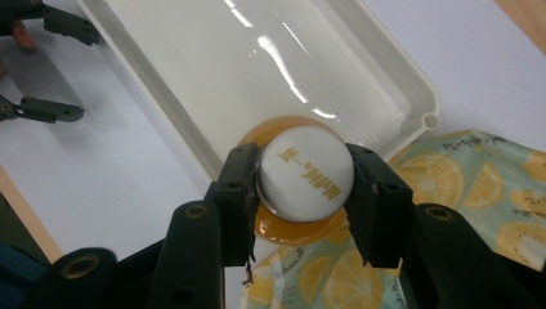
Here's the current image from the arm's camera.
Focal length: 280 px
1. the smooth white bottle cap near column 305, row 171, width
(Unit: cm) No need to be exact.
3
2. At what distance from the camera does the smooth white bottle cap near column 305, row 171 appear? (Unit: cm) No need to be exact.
9
